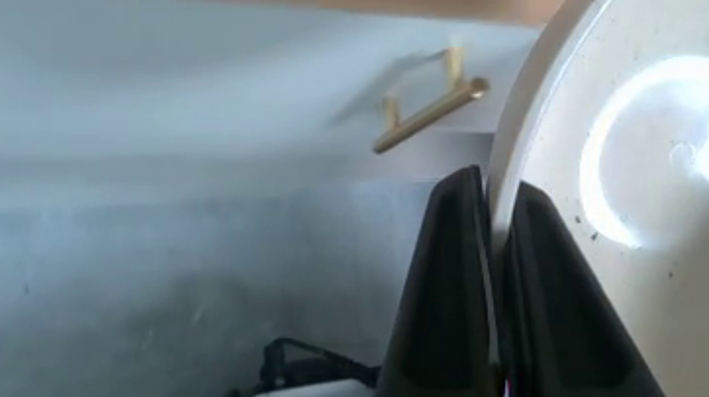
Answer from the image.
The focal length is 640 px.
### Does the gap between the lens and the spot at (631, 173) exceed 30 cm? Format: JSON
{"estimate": false}

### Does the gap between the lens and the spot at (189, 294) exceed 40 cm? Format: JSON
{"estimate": true}

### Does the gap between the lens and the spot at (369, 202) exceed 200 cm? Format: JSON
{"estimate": false}

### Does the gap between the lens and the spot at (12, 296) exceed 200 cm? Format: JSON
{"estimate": false}

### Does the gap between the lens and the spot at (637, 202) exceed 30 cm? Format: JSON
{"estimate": false}

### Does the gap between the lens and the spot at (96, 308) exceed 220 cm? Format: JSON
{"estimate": false}

